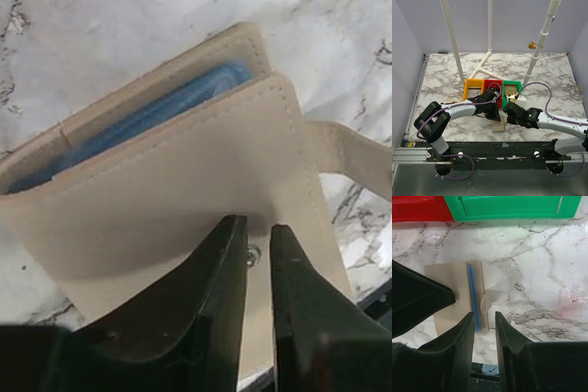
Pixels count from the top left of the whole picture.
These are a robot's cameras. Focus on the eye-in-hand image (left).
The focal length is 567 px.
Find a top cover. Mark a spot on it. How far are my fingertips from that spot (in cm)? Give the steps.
Where the fingertips would meet: pixel (253, 238), depth ≈ 14.9 cm
Top cover: pixel (159, 192), depth ≈ 13.7 cm
Ahead = object depth - fingertip depth = 13.7 - 14.9 = -1.2 cm
Right of the fingertips ≈ -2.2 cm
Down from the fingertips ≈ -1.3 cm
Total distance = sqrt(ahead^2 + right^2 + down^2) = sqrt((-1.2)^2 + (-2.2)^2 + (-1.3)^2) = 2.8 cm
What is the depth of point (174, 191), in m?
0.14
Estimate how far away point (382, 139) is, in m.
0.22
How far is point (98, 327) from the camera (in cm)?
7.9
